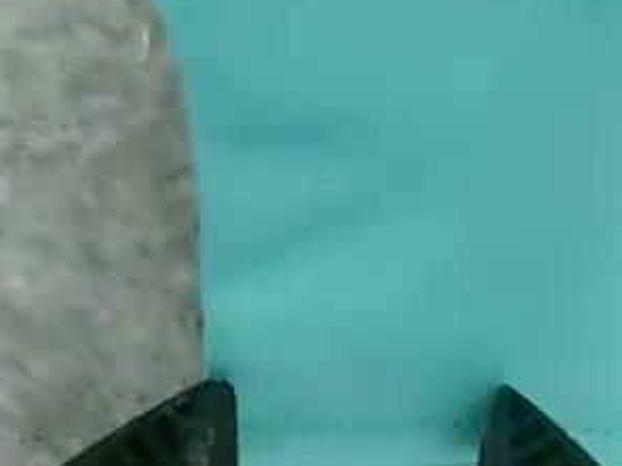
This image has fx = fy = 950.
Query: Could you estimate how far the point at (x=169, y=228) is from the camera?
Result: 4.8 in
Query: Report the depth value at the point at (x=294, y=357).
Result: 5.0 in
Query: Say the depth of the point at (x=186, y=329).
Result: 5.1 in
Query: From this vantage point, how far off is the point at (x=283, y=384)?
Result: 5.1 in
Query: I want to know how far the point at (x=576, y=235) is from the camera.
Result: 4.7 in
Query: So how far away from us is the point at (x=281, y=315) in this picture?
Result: 4.9 in
